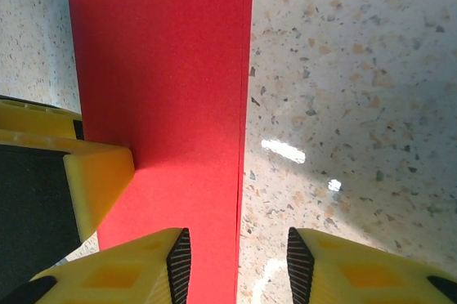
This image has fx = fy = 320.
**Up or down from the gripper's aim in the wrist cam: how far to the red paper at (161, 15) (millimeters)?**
Up by 56 mm.

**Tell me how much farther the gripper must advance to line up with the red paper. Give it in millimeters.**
59 mm.

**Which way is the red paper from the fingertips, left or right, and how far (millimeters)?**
Left by 29 mm.

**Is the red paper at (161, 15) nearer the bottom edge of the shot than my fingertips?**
No.

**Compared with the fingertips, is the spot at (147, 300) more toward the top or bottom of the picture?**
Bottom.

